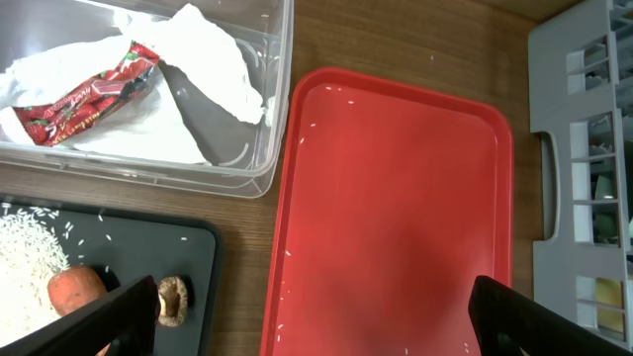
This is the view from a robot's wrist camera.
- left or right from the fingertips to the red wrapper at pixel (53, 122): left
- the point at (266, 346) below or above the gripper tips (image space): below
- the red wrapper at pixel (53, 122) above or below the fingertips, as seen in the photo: above
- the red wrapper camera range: 0.276 m
